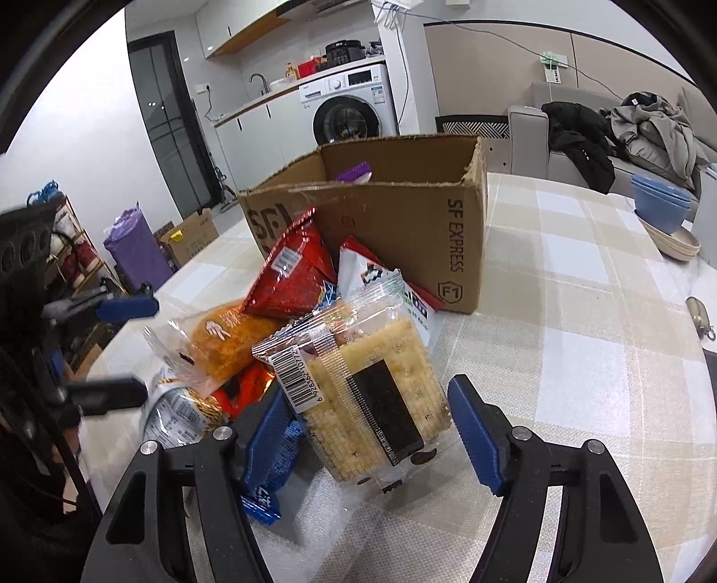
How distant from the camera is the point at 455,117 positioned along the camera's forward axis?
6.721 ft

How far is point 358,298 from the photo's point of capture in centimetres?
11.9

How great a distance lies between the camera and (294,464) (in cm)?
13.9

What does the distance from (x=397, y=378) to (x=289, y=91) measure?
2.759 meters

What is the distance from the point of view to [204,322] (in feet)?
0.472

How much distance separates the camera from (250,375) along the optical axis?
0.164 metres

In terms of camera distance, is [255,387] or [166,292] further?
[166,292]

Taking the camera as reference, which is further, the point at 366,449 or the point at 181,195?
the point at 181,195

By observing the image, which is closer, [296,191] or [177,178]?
[296,191]

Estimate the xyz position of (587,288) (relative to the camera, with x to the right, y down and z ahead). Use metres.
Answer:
(0.205, -0.022, 0.201)

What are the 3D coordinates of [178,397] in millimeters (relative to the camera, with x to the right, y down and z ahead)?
(-111, 50, 124)

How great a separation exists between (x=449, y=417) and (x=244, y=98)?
4.097 metres

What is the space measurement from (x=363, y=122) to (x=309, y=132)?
0.595 m

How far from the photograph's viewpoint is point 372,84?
152.9cm

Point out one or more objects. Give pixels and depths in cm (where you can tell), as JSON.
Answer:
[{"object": "open cardboard box", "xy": [403, 215], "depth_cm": 17.0}, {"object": "key fob", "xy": [698, 314]}, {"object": "clear cracker packet", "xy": [372, 394]}]

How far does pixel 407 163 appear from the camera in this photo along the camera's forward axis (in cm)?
28.6

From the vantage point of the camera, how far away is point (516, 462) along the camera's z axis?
0.063 metres

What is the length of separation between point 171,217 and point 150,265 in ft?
1.811
